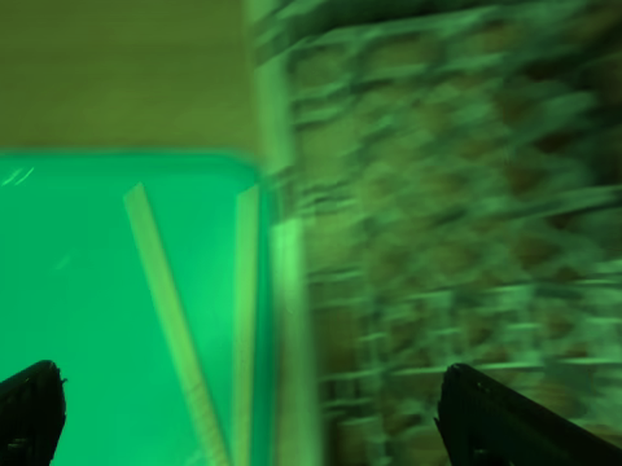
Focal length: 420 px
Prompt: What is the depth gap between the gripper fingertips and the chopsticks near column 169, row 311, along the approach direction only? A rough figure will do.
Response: 0.21 m

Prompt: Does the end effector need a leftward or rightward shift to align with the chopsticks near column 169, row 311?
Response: left

